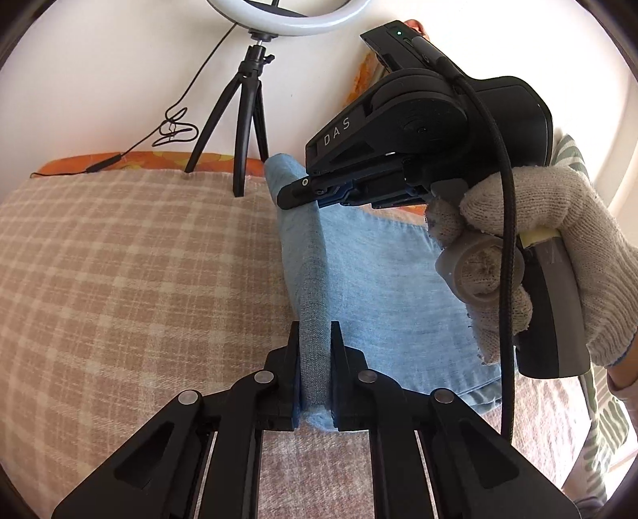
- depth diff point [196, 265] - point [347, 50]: -7 centimetres
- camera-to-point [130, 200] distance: 23 centimetres
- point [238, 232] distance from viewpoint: 25 centimetres
